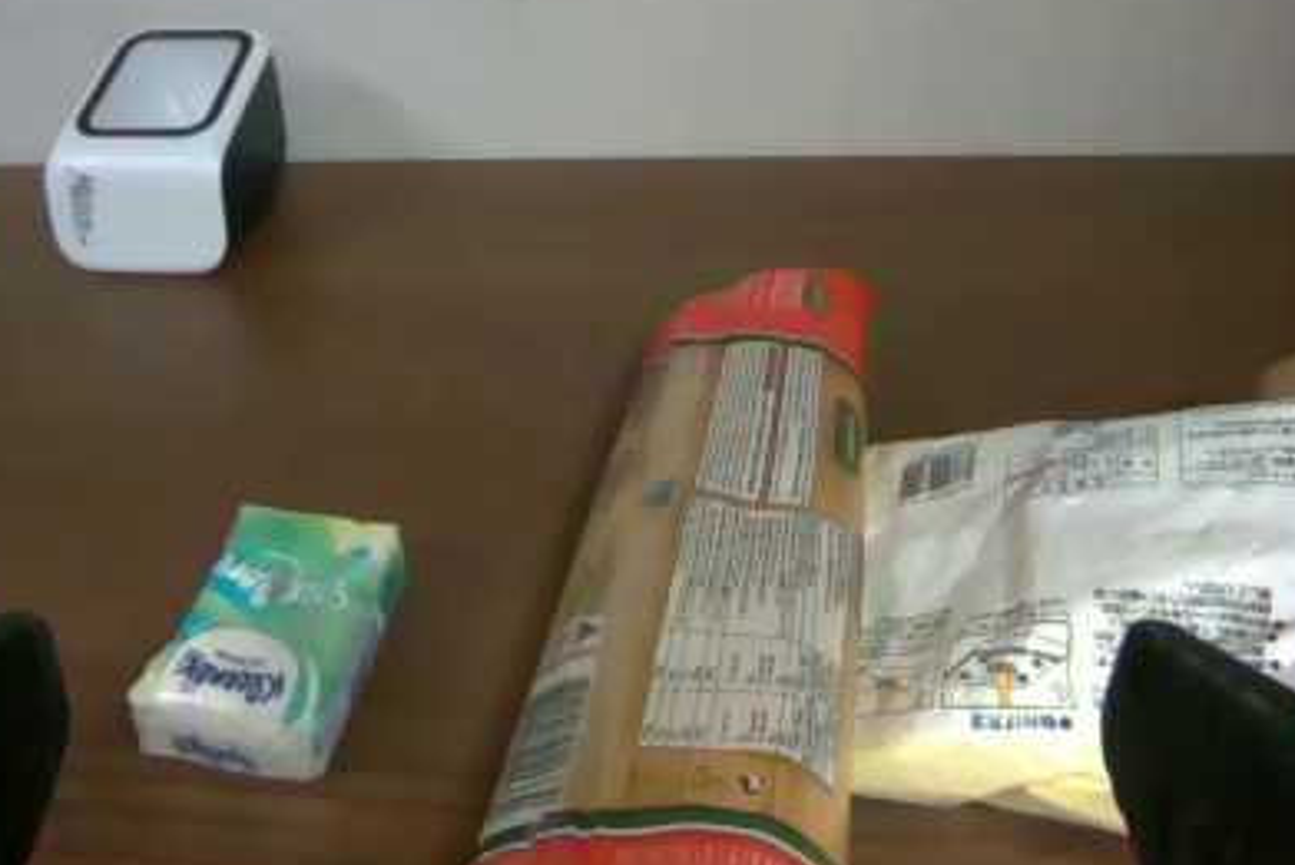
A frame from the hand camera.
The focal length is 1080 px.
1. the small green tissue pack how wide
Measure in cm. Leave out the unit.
5.0
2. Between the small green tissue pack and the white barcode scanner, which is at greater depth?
white barcode scanner
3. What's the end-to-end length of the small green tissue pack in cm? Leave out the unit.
7.4
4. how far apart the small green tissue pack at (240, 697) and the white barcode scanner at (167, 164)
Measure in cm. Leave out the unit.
29.7
